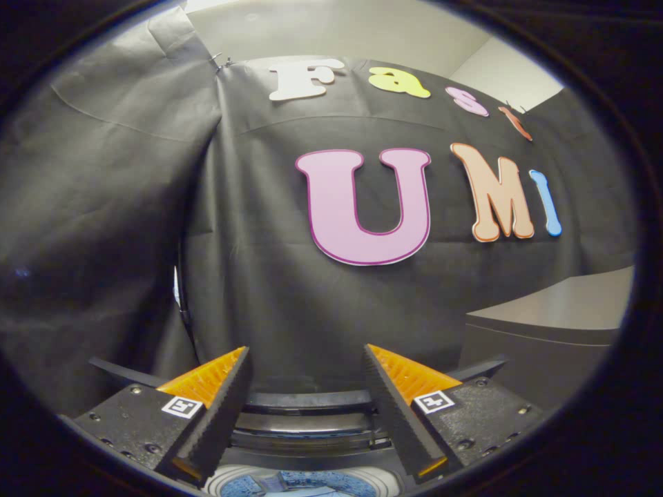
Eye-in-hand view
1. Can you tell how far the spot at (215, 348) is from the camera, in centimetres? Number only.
35.0
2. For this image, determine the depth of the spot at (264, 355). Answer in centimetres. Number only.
36.4
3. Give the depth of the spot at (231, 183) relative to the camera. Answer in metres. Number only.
0.406
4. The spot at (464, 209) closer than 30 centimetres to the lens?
no
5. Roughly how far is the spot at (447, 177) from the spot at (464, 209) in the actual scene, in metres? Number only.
0.092
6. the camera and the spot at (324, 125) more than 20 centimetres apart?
yes
